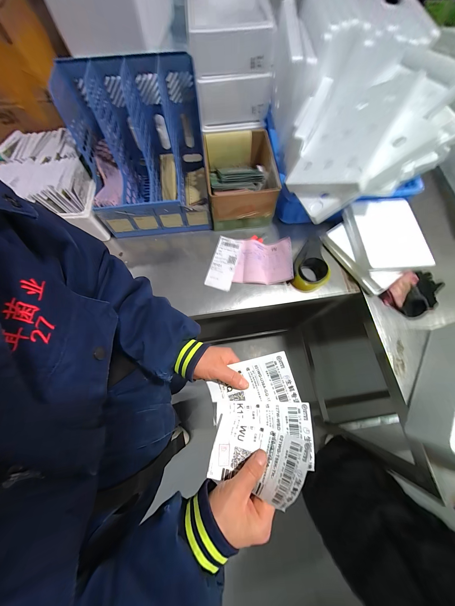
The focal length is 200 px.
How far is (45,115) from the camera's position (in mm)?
571

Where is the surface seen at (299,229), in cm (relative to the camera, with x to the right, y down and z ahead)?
(24.8, -25.6, 70.7)

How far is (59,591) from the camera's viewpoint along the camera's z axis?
0.142 m

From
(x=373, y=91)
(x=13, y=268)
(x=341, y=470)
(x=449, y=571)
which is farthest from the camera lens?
(x=341, y=470)

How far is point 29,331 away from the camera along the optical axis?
0.518 ft

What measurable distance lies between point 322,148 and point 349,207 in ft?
0.590

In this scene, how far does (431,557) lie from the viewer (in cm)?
38.8

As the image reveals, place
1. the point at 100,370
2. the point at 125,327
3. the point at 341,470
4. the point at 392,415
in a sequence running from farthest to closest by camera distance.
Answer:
the point at 392,415 → the point at 341,470 → the point at 125,327 → the point at 100,370

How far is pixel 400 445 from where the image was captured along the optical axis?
920mm

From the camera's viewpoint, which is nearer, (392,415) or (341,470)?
(341,470)

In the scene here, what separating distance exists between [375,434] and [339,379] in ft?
1.043

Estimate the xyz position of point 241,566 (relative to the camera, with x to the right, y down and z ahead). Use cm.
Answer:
(6.9, 132.2, 102.4)

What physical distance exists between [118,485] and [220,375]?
0.664 ft

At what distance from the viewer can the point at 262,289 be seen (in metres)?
0.608

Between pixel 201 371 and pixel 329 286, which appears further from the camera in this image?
pixel 329 286

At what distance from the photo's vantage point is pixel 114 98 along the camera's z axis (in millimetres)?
546

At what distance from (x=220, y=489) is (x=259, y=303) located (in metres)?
0.434

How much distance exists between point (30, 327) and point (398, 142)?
0.686 m

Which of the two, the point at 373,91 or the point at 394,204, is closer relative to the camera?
the point at 373,91

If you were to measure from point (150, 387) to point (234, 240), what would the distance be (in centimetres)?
47.4

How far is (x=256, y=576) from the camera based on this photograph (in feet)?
3.210

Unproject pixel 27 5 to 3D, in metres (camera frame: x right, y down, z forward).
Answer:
(-0.455, -0.678, 0.465)

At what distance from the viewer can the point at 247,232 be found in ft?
2.309
